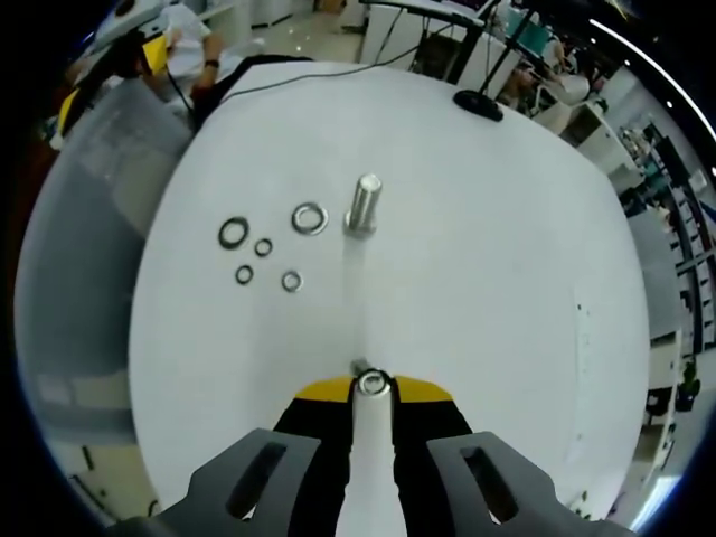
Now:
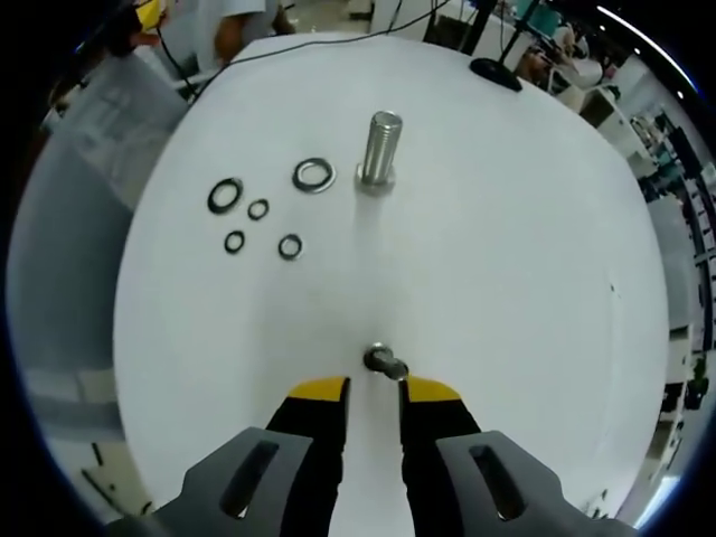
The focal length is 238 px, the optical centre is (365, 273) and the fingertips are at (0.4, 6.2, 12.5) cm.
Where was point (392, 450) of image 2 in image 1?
[383, 451]
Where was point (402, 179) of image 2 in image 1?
[384, 221]
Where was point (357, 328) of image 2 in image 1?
[344, 348]
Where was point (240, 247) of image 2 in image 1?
[249, 280]
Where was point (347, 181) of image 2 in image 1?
[337, 226]
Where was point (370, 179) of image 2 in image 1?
[356, 226]
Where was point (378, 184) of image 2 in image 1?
[363, 229]
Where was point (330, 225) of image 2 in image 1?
[323, 264]
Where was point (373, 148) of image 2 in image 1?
[358, 203]
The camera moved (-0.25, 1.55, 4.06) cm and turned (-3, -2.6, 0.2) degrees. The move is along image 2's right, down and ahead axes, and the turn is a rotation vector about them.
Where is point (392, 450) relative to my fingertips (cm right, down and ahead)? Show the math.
Same point in image 1: (383, 451)
Lens distortion: too large to triangulate
Depth ≈ 13.3 cm
Right of the camera ≈ 1.8 cm
Down from the camera ≈ 12.4 cm
From the fingertips = (right, down, depth) - fingertips = (1.8, 12.4, 13.3) - (0.4, 6.2, 12.5) = (1.4, 6.2, 0.8) cm
Between the fingers? no
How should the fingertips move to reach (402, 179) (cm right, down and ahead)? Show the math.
Same point in image 1: (384, 221)
Lens distortion: too large to triangulate
Depth ≈ 18.4 cm
Right of the camera ≈ 3.0 cm
Down from the camera ≈ -7.8 cm
From the fingertips = (right, down, depth) - fingertips = (3.0, -7.8, 18.4) - (0.4, 6.2, 12.5) = (2.6, -14.0, 5.9) cm
Between the fingers? no
